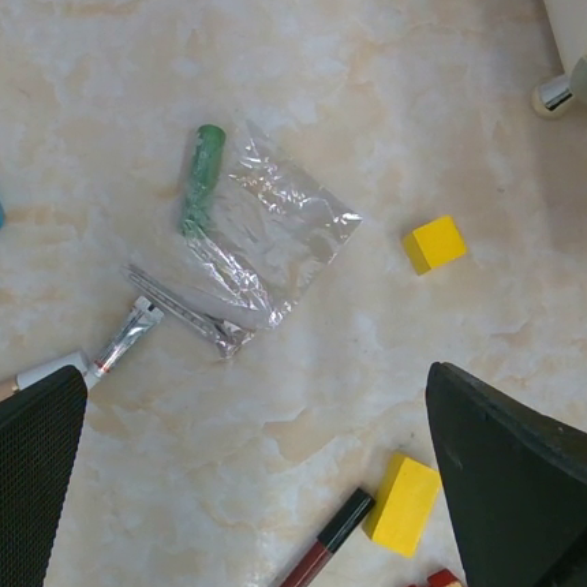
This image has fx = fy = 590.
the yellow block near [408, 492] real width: 29 millimeters
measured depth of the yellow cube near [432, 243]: 344 millimeters
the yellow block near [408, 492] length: 49 millimeters
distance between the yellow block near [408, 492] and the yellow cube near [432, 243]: 142 millimeters
